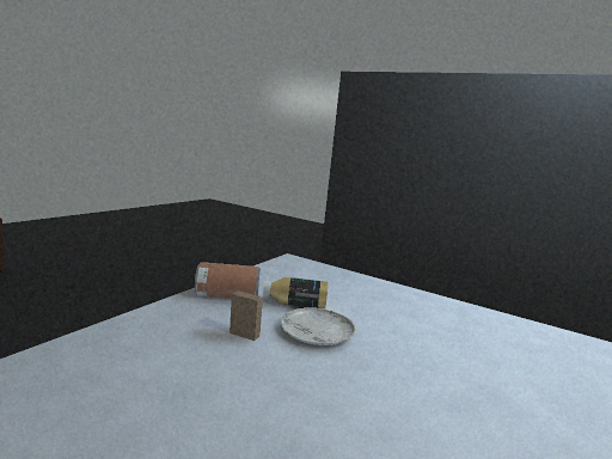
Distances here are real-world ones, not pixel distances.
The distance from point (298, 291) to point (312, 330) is 9.5 centimeters.
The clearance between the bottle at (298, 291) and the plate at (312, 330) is 1.2 centimeters.
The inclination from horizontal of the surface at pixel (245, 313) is 90°.
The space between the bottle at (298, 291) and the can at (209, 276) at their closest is 1.0 centimeters.
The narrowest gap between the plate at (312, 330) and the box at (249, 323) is 3.8 centimeters.
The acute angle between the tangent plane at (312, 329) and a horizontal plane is 0°.
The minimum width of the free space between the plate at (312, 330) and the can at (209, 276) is 8.2 centimeters.
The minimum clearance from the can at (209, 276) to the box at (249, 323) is 10.1 centimeters.
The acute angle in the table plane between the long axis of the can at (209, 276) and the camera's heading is 86°.
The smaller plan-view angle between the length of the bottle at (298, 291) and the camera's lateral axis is 3°.
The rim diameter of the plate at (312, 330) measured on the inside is 12.6 centimeters.
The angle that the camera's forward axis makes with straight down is 77°.
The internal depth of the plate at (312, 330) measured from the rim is 1.2 centimeters.
